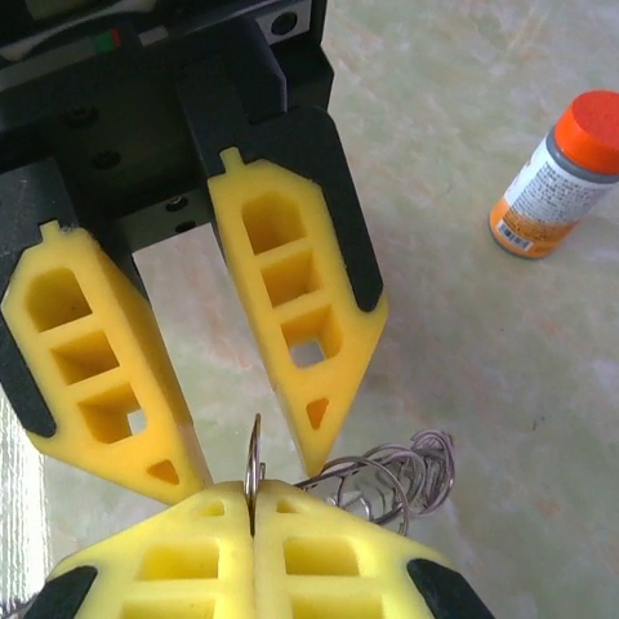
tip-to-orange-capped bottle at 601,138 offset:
20.1cm right, 4.3cm up, 22.6cm forward
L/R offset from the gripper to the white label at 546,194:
19.3cm right
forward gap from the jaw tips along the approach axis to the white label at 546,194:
25.3cm
